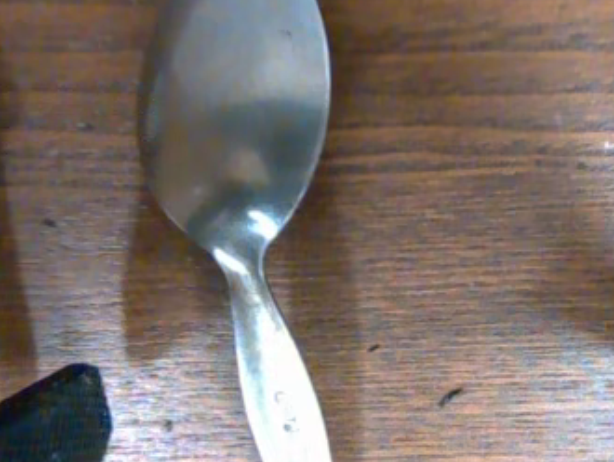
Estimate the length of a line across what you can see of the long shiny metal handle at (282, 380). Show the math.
Physical size ≈ 1.1 cm
Edge pixels: (242, 393), (306, 373)
Size in pixels = √((306 - 242)² + (393 - 373)²) = 67 px
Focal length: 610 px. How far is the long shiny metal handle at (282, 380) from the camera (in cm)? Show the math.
Distance = focal length · physical size / size in pixels = 610 · 1.1 / 67 = 10.0 cm
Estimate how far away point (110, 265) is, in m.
0.098
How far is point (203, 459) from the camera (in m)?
0.109
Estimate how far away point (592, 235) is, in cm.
9.8
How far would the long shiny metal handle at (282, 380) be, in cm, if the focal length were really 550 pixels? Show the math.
Distance = focal length · physical size / size in pixels = 550 · 1.1 / 67 = 9.0 cm
